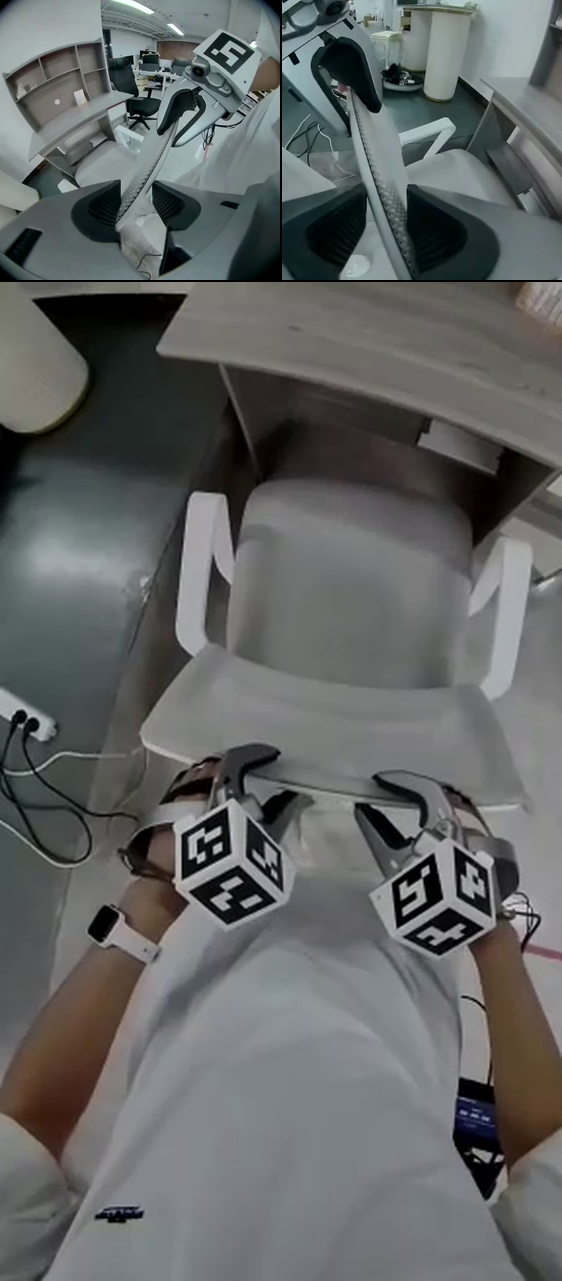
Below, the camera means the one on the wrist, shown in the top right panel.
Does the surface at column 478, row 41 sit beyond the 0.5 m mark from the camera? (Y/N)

Y

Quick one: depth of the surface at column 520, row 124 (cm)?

60.7 cm

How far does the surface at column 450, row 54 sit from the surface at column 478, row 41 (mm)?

407 mm

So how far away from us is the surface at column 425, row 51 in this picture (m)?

1.577 m

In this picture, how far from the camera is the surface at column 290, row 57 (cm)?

8.5 cm

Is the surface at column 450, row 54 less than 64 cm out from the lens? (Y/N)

N

